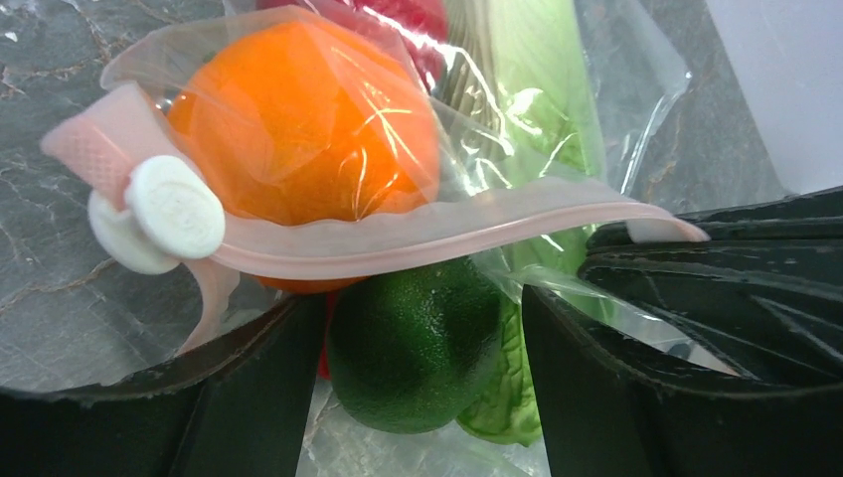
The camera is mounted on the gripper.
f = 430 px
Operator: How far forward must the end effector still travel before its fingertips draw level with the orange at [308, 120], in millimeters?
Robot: around 6 millimeters
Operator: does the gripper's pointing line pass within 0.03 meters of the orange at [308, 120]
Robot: no
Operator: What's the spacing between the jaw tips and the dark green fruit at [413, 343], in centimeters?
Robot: around 2.5 centimeters
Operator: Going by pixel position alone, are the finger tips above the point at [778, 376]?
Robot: yes
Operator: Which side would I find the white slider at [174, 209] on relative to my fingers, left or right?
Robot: left
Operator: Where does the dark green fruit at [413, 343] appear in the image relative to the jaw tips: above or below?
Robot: below
